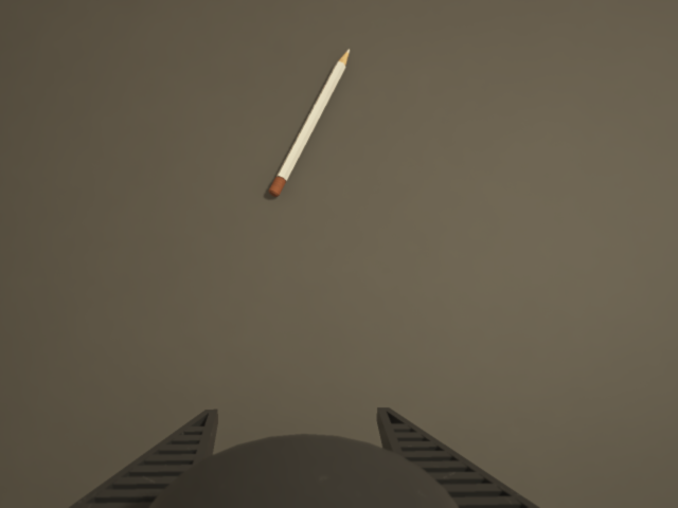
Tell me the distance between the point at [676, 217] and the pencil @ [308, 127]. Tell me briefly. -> It comes to 22.8 cm.
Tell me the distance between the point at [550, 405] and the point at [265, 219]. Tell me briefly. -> It comes to 19.3 cm.
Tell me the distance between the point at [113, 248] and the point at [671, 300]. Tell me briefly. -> It comes to 32.9 cm.
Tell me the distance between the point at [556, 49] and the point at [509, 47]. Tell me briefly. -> It comes to 3.1 cm.
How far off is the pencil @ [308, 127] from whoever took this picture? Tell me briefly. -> Its depth is about 33.5 cm.
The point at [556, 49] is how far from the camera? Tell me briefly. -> Roughly 36.3 cm from the viewpoint.
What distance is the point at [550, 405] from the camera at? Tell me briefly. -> Looks like 28.9 cm.
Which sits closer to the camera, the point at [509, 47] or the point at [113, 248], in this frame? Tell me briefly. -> I'd say the point at [113, 248].
